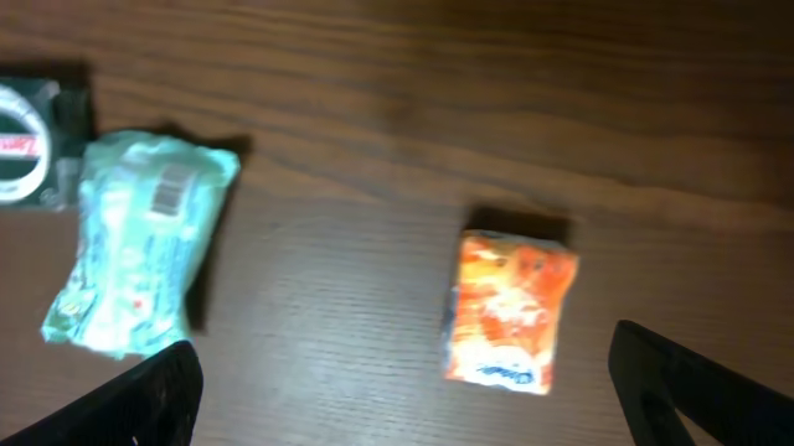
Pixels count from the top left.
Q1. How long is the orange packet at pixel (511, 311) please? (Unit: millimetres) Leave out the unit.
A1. 72

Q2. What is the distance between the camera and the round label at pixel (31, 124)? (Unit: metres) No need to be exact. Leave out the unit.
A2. 0.19

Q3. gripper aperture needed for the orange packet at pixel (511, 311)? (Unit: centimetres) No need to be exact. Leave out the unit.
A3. 5

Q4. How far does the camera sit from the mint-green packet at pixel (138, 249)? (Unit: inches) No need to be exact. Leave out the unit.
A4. 7

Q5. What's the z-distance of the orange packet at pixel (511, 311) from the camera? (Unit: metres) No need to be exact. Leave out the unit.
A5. 0.19

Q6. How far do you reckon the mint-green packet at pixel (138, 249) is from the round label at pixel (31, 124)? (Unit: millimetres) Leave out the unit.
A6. 78

